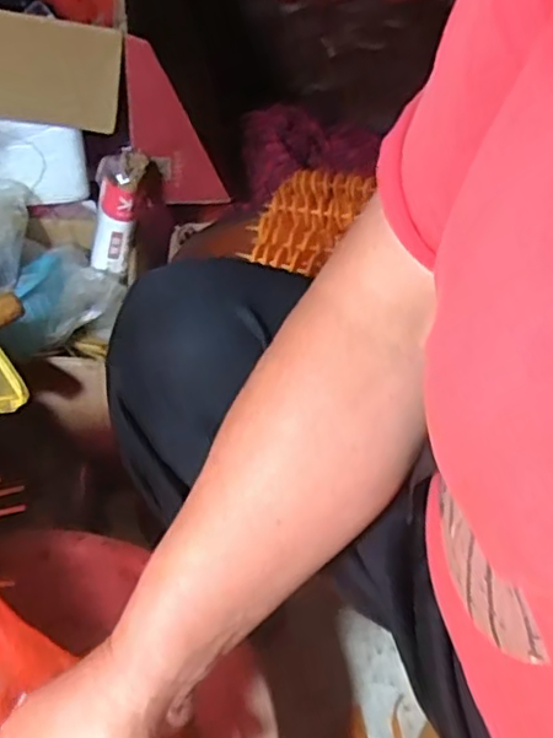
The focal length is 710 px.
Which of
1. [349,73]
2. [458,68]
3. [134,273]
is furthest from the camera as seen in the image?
[349,73]

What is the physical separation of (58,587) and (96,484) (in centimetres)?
18.6

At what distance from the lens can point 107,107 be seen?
764 millimetres

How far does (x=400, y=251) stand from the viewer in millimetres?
298

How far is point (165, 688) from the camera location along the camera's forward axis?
12.65 inches

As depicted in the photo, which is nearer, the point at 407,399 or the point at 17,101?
the point at 407,399

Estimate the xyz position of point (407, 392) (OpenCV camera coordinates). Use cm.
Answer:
(6.0, 1.1, 32.3)

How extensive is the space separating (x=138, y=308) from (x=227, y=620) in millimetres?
181

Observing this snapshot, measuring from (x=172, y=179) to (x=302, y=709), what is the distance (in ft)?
1.96

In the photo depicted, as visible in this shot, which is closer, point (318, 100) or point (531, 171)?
point (531, 171)

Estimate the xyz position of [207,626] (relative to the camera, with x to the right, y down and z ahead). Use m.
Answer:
(-0.033, 0.121, 0.327)

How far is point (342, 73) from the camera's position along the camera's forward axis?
1434mm

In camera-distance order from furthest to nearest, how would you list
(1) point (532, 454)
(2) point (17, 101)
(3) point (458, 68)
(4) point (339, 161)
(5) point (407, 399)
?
(4) point (339, 161), (2) point (17, 101), (5) point (407, 399), (3) point (458, 68), (1) point (532, 454)

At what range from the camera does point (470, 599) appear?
27.2 cm

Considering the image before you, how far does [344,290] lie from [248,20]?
1227mm

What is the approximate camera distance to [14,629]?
358mm

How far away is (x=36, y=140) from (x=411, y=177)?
2.243 feet

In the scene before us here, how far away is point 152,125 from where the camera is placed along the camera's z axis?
0.78 m

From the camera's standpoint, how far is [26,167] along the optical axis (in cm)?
85.7

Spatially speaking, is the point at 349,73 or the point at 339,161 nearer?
the point at 339,161

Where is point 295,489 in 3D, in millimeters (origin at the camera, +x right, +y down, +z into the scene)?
(9, 56, 324)

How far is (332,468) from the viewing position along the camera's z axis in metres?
0.33
